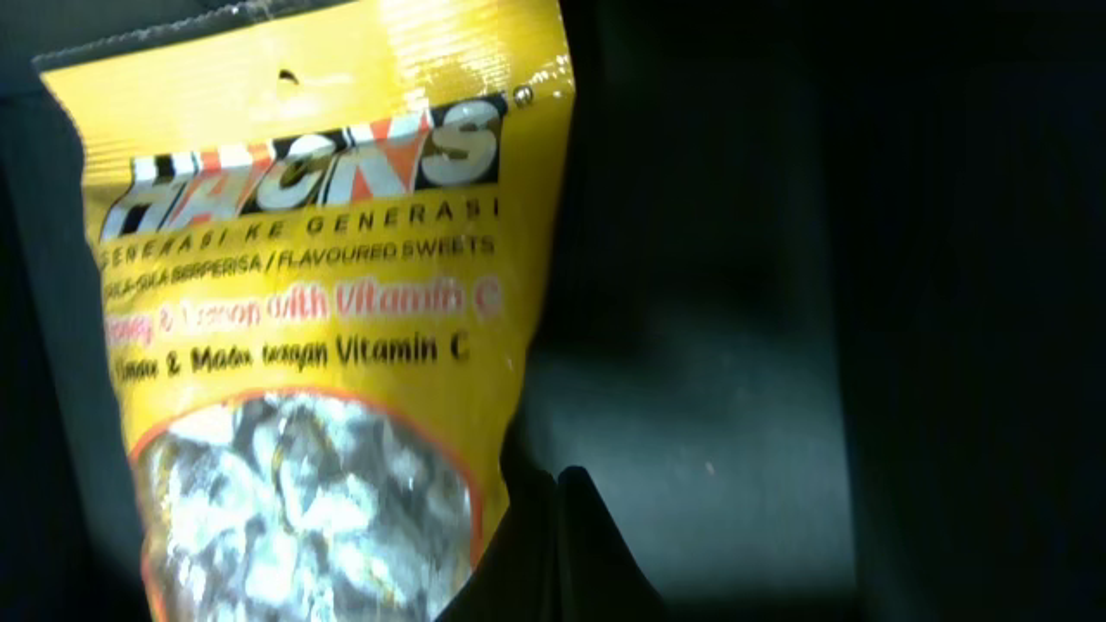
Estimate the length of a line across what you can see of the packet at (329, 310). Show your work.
Actual size ~ 8.7 cm
Endpoints: (104, 310), (538, 310)
Size in pixels = 538 - 104 = 434 px
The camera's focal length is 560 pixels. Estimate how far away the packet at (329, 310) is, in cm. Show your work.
Distance = focal length * actual size / size in pixels = 560 * 8.7 / 434 = 11.2 cm
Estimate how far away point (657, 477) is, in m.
0.130
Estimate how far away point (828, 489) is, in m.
0.125
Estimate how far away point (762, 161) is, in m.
0.118
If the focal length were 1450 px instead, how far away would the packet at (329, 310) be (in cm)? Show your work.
Distance = focal length * actual size / size in pixels = 1450 * 8.7 / 434 = 29.1 cm
